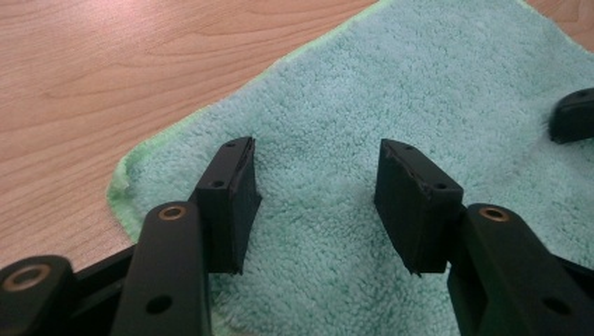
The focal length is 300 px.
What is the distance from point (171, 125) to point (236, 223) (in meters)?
0.054

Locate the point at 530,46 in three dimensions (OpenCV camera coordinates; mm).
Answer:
(135, -69, 173)

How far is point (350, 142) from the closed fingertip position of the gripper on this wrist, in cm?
1.9

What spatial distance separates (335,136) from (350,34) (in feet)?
0.215

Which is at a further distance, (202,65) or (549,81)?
(549,81)

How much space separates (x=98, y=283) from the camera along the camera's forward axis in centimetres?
6.3

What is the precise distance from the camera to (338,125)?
11.6 centimetres

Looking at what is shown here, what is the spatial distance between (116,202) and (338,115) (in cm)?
8.3

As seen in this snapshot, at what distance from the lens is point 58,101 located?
0.109 m

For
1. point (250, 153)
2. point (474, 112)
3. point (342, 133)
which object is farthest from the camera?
point (474, 112)

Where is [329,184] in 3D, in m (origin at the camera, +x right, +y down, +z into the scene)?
(0.012, 0.006, 0.103)

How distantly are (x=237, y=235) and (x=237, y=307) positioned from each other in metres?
0.023

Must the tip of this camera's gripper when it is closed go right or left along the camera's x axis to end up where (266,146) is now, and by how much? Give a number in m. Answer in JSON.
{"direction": "left", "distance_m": 0.021}

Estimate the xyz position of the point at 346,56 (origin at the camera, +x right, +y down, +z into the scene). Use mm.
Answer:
(23, -51, 139)

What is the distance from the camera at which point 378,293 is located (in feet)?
0.298

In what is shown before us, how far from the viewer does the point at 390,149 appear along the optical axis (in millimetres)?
92

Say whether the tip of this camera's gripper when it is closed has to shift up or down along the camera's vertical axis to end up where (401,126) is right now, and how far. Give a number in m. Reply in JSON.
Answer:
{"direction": "up", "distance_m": 0.023}

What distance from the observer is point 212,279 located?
3.32 inches

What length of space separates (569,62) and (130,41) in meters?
0.232

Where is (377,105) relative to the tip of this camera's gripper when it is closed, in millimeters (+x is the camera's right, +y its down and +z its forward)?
(24, -33, 15)

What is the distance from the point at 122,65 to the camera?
0.121 meters

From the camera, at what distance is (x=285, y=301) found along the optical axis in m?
0.085

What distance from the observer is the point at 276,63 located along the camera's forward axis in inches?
5.17

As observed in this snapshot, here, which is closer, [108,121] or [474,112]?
[108,121]

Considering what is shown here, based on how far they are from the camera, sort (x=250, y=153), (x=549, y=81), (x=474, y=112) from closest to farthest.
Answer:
(x=250, y=153)
(x=474, y=112)
(x=549, y=81)

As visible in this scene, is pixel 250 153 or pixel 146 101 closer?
pixel 250 153

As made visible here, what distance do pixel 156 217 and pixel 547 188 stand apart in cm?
14.8
